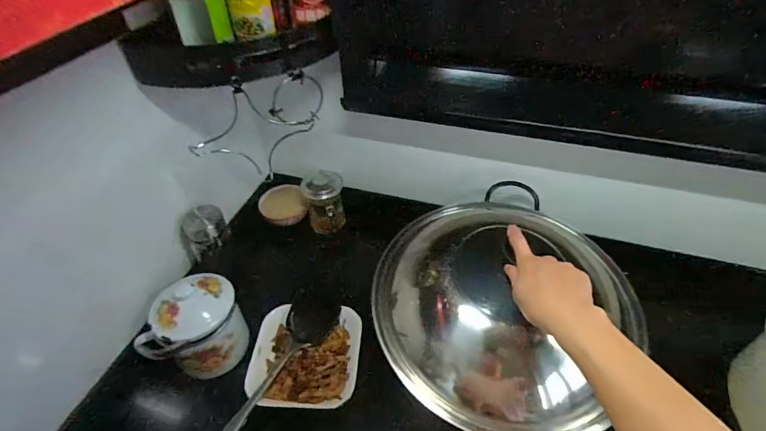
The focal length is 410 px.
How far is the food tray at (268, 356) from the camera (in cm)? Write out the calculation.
Opposite edges: (250, 358), (359, 357)
Real size ≈ 18.5 cm
Size in pixels = √((359 − 250)² + (358 − 357)²) = 109 px
Depth = focal length × real size / size in pixels = 410 × 18.5 / 109 = 69.6 cm
